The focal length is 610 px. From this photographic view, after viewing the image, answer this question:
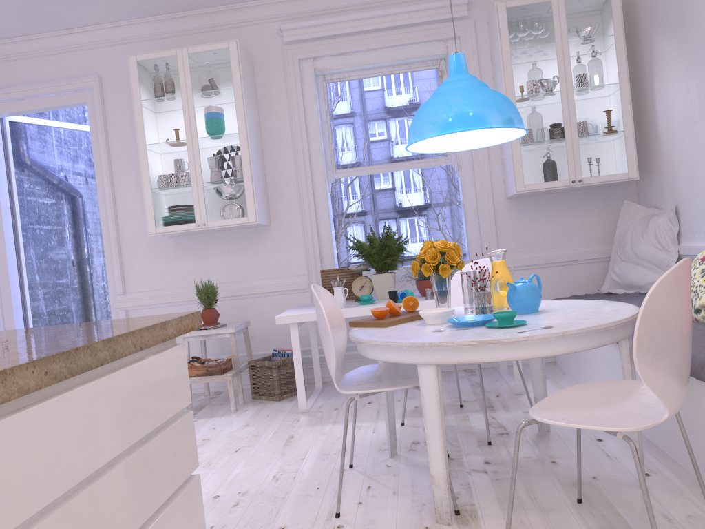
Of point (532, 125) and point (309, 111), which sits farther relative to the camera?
point (309, 111)

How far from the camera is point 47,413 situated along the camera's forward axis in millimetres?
911

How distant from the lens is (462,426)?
10.3 feet

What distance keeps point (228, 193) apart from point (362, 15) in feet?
5.40

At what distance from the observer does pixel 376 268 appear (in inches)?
163

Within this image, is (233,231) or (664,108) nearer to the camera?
(664,108)

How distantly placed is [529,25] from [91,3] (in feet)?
10.1

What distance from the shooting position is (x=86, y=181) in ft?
19.1

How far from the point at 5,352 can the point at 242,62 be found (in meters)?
3.70

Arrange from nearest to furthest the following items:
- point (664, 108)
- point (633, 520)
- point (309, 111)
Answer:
1. point (633, 520)
2. point (664, 108)
3. point (309, 111)

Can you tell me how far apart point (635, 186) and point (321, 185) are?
232cm

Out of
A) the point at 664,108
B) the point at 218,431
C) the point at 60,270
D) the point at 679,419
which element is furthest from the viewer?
the point at 60,270

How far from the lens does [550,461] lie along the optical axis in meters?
2.54

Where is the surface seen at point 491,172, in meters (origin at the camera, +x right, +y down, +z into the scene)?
(1.04, -0.69, 4.56)

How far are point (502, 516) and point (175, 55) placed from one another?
12.2 ft

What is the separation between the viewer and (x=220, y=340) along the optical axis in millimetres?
4794

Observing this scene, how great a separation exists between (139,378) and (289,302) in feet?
11.5

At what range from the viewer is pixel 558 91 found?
4119 millimetres

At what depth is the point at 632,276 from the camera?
4.02 m

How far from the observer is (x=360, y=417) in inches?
140

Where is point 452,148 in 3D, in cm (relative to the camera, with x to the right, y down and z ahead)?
(51, -59, 313)

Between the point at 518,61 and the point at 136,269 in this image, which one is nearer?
the point at 518,61

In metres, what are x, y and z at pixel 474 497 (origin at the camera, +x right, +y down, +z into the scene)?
(0.45, 0.86, 2.26)
